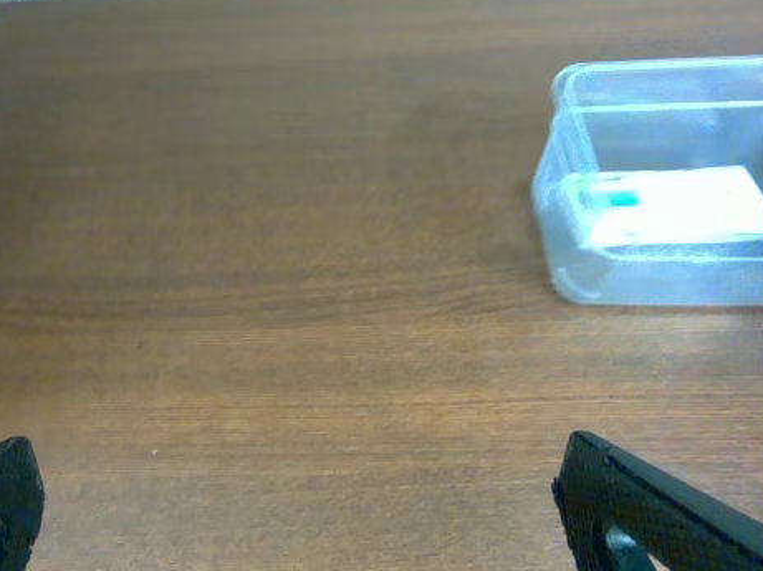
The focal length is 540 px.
The TCP must translate sideways to align with the container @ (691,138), by 28 cm right.
Projected onto the approach axis, the distance from the fingertips to the container comes to 32 cm.
